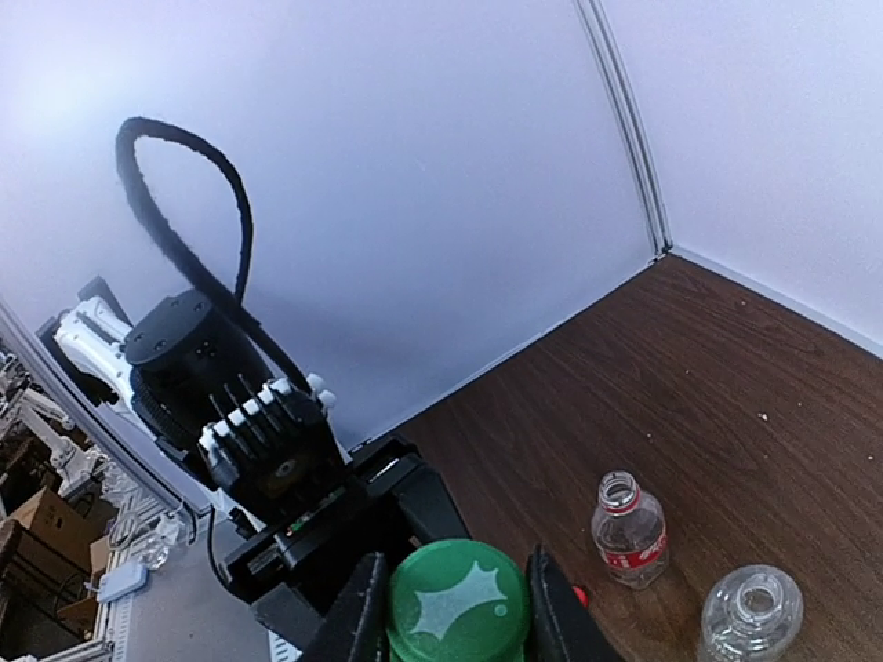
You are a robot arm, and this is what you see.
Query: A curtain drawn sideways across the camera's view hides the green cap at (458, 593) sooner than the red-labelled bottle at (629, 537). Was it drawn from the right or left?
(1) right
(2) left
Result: (2)
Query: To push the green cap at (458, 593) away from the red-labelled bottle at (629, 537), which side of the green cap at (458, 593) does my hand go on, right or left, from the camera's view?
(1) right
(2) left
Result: (1)
